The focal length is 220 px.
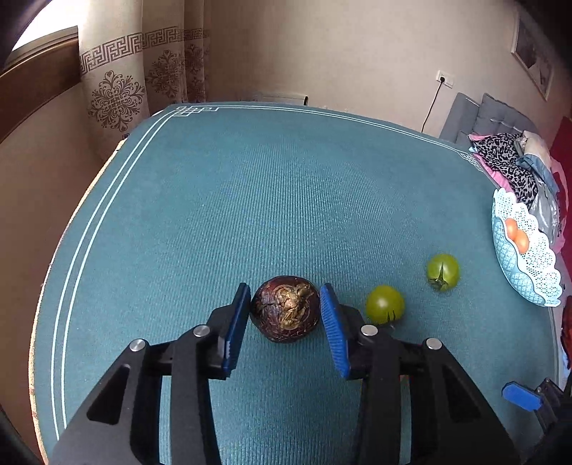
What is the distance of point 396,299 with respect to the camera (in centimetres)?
13.4

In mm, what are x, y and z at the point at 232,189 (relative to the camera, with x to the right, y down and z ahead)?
(-50, -44, 205)

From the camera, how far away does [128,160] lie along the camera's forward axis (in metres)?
0.21

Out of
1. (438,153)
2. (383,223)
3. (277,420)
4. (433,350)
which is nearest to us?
(433,350)

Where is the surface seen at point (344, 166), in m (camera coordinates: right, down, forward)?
(0.076, -0.084, 0.257)

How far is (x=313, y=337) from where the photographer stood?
136 millimetres

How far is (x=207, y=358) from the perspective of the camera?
67 millimetres

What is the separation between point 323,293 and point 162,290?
112 millimetres

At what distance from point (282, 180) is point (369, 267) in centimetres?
12.1

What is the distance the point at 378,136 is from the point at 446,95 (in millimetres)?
1514

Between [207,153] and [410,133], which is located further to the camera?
[410,133]

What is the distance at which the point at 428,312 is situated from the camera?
0.16 metres

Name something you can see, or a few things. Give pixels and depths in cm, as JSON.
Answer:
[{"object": "table", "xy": [250, 200], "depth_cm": 19.9}, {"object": "dark purple fruit", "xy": [285, 308], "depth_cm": 11.1}]

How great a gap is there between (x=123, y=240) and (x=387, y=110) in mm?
1597

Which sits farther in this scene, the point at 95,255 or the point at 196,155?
the point at 196,155

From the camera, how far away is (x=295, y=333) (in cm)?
11.1

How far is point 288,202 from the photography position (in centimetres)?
20.5

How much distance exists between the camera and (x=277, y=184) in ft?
0.71
